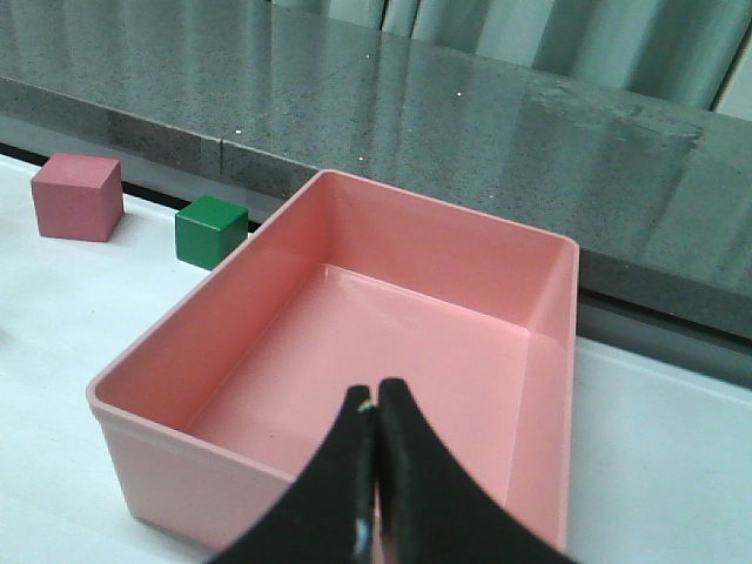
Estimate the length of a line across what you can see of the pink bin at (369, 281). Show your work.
Physical size ≈ 27.0 cm
Edges: (116, 360), (572, 360)
Size in the image = 572 - 116 = 456 px
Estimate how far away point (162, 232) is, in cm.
59.0
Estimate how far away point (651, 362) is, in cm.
54.3
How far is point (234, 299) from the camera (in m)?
0.409
